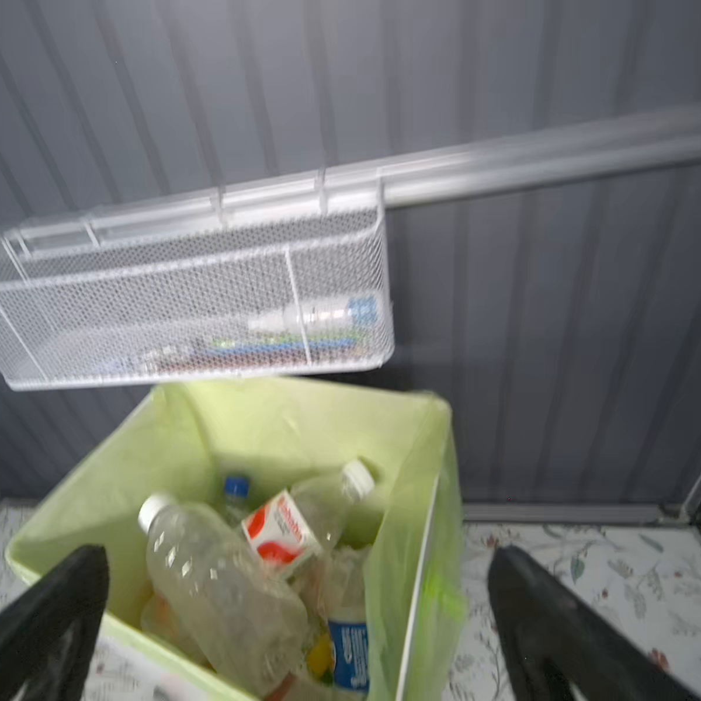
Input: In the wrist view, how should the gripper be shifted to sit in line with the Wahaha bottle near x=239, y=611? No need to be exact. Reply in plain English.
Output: Slide 2 inches left and 8 inches down.
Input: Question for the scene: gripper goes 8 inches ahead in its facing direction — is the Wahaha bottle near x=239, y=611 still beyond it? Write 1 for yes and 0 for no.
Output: 0
